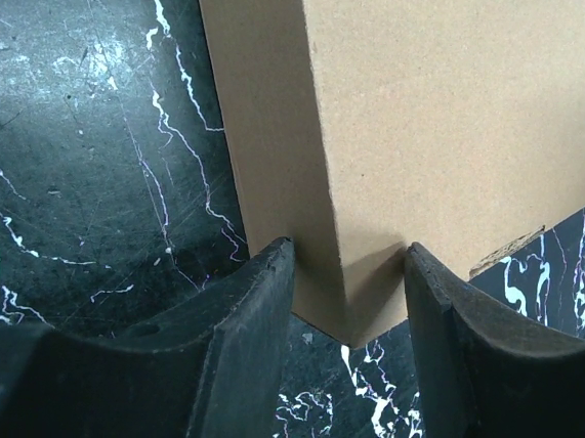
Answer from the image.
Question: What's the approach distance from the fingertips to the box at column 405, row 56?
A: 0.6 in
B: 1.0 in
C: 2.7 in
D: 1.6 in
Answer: D

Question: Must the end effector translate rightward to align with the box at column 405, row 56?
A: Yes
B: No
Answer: A

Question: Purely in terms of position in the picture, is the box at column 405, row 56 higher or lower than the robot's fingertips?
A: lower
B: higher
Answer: B

